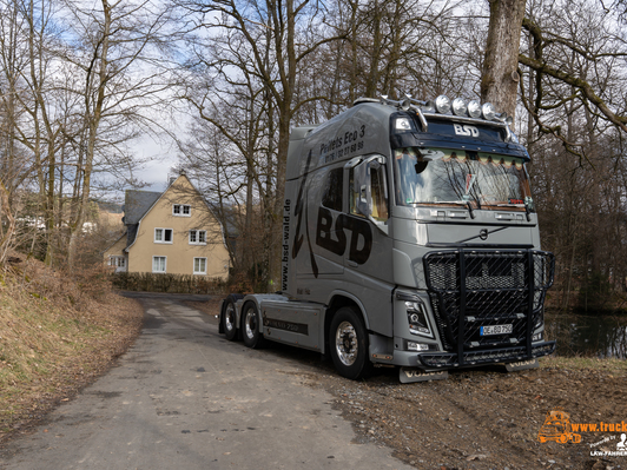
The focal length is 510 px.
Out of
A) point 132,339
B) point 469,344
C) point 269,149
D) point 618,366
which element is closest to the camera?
point 469,344

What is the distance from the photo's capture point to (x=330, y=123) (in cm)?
839

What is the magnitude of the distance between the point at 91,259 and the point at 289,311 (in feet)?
43.6

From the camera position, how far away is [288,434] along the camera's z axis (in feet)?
15.2

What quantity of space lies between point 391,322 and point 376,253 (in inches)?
35.3

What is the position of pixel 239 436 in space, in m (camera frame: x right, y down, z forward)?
(-0.65, 1.79, 4.53)

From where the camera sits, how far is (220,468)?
3814mm

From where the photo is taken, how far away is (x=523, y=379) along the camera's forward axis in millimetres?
6433

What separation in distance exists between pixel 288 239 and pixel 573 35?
7.58 meters

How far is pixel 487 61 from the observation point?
9570 mm

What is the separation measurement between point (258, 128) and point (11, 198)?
16.5 metres

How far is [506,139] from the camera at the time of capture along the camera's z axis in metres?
7.16

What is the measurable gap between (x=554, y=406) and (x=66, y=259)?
50.1 ft

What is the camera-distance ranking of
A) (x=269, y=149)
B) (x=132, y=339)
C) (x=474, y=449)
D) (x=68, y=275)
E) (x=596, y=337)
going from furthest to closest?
(x=269, y=149), (x=596, y=337), (x=68, y=275), (x=132, y=339), (x=474, y=449)

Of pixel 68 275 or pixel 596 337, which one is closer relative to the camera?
pixel 68 275

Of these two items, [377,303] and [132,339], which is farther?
[132,339]

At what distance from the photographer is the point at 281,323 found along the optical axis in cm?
917

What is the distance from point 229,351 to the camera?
9918 millimetres

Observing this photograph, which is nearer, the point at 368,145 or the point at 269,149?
the point at 368,145

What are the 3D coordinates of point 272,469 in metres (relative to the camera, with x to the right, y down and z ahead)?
(-0.30, 1.75, 3.80)

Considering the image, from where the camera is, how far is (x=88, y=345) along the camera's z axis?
32.2 ft

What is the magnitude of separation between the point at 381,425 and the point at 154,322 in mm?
13717

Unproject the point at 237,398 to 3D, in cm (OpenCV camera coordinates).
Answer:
(-88, 189, 590)
